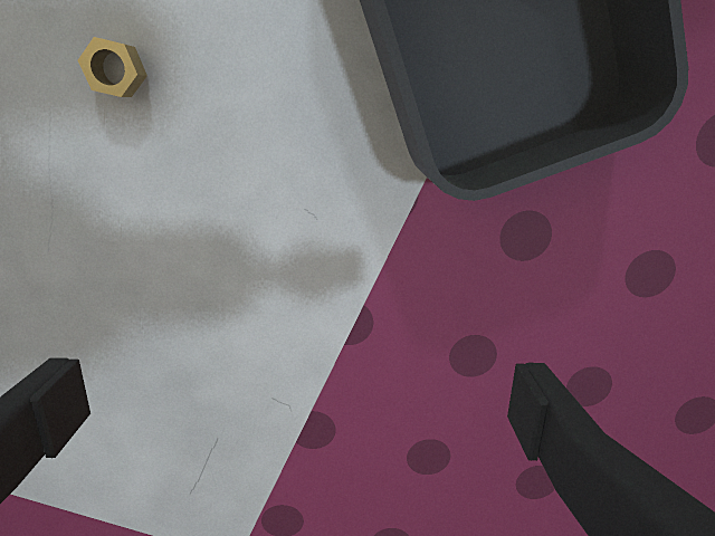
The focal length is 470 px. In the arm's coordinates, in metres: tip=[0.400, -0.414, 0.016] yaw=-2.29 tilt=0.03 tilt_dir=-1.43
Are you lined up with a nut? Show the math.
Nut: pixel (96, 69)
Going straight down, the gripper lands at: (318, 261)
Gap right in the image ≈ -0.071 m
Gap up in the image ≈ 0.066 m
Image right, in the arm's axes = (cos(yaw), sin(yaw)) = (cos(-2.29), sin(-2.29)) = (-0.659, -0.752)
Image up, in the arm's axes = (-sin(yaw), cos(yaw)) = (0.752, -0.659)
Move = gap right · image right + gap up · image up = -0.071 · (-0.659, -0.752) + 0.066 · (0.752, -0.659) = (0.096, 0.010) m
New position = tip + move = (0.400, -0.414) + (0.096, 0.010) = (0.496, -0.404) m
Distance to move = √(0.096² + 0.010²) = 0.097 m
Lined up (within 0.02 m)? 0.097 ≥ 0.02, so no
